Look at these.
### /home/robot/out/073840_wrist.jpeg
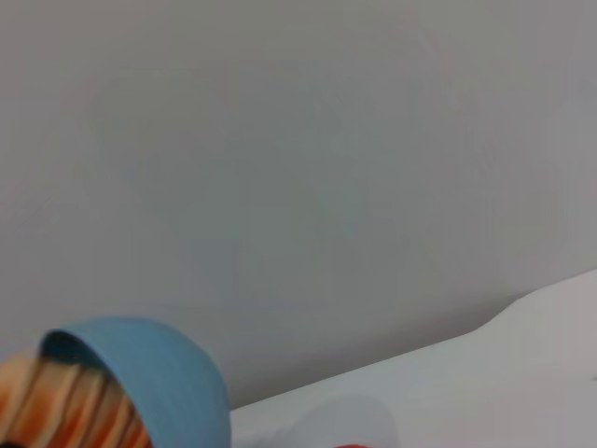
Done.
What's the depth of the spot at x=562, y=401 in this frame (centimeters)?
35.0 cm
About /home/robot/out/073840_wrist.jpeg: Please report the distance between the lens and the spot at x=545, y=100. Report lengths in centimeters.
38.2 cm
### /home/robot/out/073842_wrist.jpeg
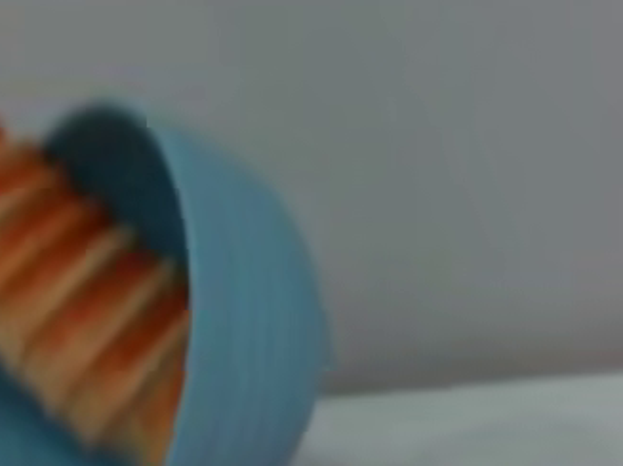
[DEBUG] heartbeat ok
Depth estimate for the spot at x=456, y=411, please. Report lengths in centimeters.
53.8 cm
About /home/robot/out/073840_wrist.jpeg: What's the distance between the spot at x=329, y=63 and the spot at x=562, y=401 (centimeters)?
27.4 cm
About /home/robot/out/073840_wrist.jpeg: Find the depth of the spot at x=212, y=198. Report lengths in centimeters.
49.5 cm
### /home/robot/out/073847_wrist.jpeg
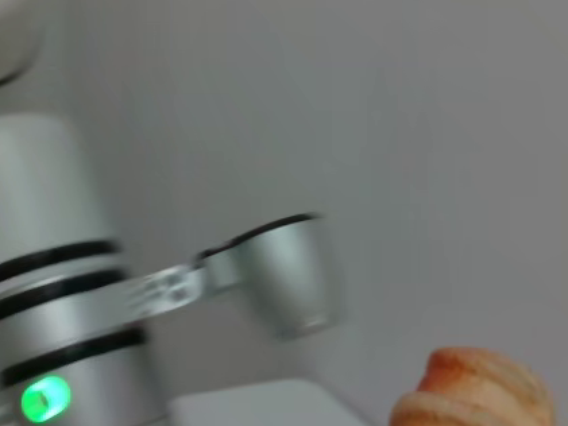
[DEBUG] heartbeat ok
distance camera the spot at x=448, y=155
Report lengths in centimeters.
60.7 cm
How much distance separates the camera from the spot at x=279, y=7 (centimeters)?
74.9 cm
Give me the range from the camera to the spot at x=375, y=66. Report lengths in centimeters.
66.1 cm
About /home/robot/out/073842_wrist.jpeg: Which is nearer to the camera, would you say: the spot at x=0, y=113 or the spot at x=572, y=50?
The spot at x=572, y=50
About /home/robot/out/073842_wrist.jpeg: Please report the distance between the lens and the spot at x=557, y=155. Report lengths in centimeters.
50.3 cm
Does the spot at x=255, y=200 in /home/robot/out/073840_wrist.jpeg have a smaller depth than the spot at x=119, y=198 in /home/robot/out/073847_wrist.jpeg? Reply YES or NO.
YES
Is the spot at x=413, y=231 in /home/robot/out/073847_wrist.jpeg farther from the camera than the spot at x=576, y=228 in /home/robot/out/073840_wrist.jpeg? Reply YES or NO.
YES
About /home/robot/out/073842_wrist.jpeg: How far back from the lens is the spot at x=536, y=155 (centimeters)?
50.7 cm
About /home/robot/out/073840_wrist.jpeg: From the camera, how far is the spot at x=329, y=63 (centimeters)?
41.4 cm
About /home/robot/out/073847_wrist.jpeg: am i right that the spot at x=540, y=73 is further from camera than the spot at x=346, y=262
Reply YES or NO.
NO
